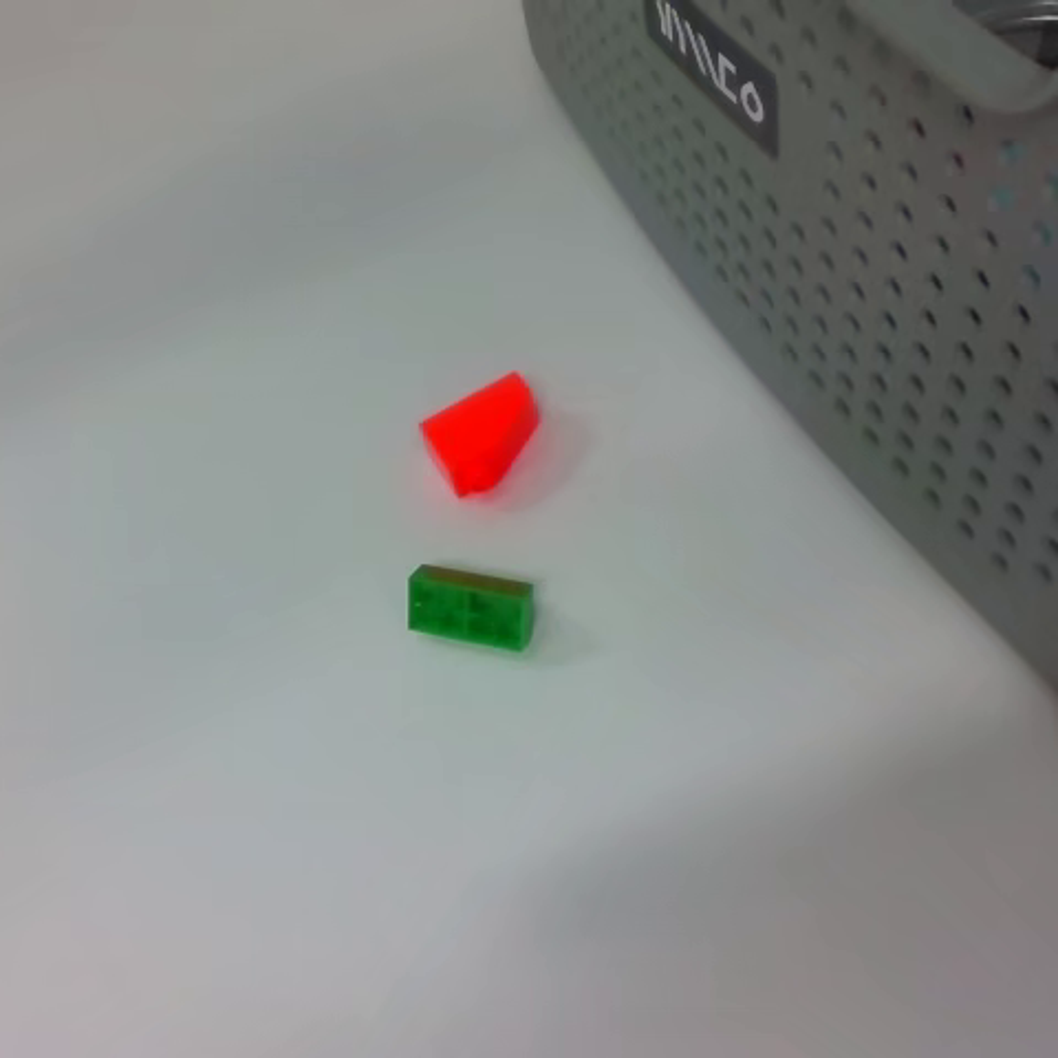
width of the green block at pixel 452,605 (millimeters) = 17
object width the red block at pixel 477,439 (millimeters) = 32
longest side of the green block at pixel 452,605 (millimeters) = 33
